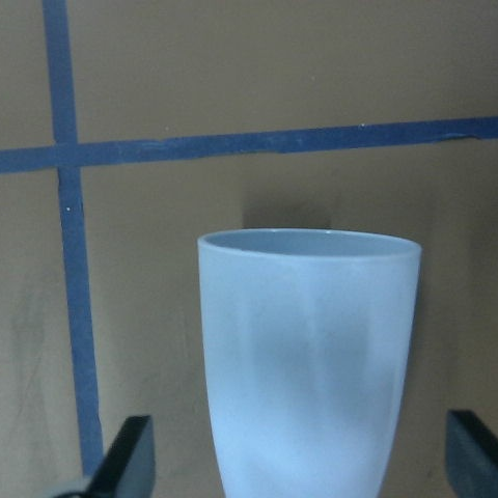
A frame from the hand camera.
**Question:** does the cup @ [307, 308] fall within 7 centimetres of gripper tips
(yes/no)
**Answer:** yes

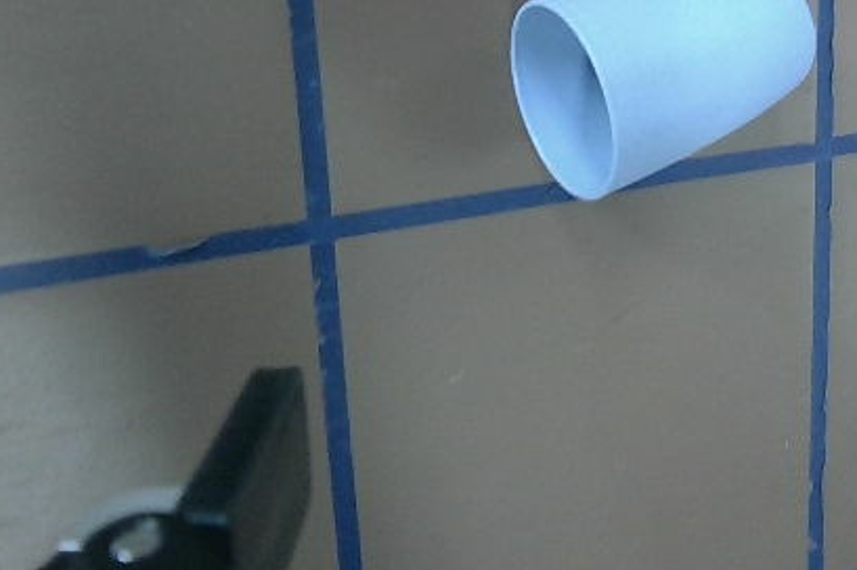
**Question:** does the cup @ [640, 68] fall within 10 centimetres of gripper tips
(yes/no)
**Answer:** no

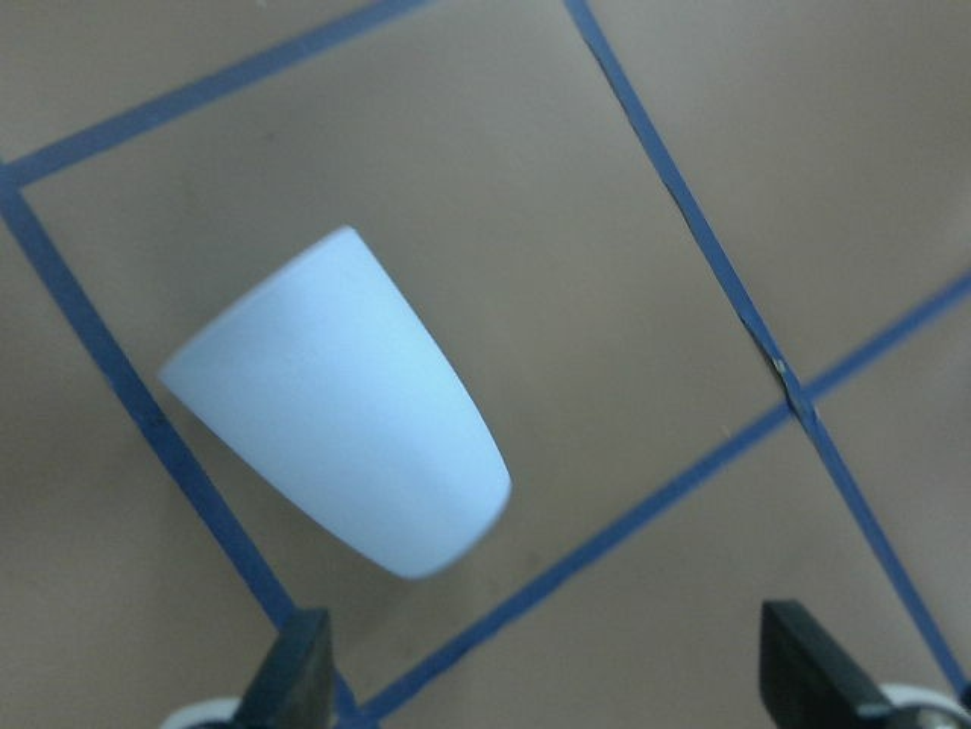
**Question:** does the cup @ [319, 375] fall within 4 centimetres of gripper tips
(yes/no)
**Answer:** no

